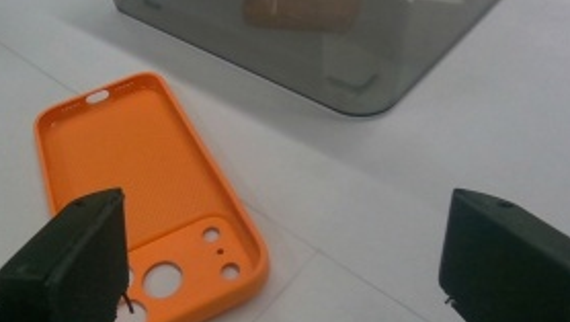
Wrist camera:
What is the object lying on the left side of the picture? A phone case
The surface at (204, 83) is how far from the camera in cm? Roughly 25.8 centimetres.
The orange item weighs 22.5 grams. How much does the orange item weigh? The orange item weighs 22.5 grams.
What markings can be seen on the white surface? Thin, straight lines run across the white surface.
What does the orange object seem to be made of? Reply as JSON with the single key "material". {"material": "plastic or rubber"}
